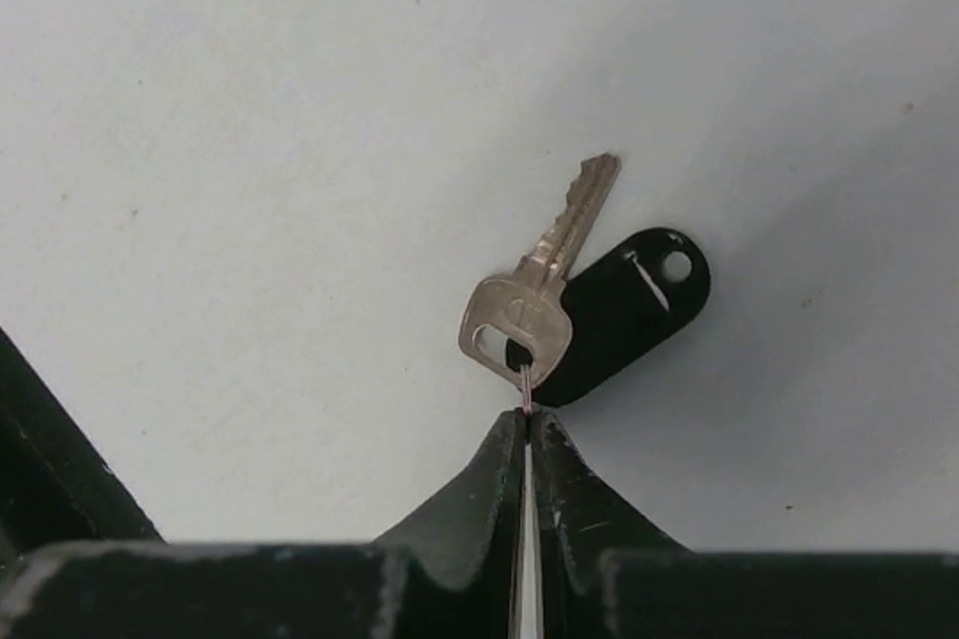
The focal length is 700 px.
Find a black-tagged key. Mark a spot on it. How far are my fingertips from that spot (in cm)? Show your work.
Where the fingertips would meet: pixel (527, 428), depth ≈ 14.9 cm
Black-tagged key: pixel (644, 291), depth ≈ 14.6 cm
Forward = object depth - fingertip depth = 14.6 - 14.9 = -0.3 cm
Right of the fingertips ≈ 2.5 cm
Down from the fingertips ≈ -2.9 cm
Total distance = √(forward² + right² + down²) = √((-0.3)² + 2.5² + (-2.9)²) = 3.8 cm
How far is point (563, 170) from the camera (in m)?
0.149
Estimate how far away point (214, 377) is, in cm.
17.8
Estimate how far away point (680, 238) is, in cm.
14.4
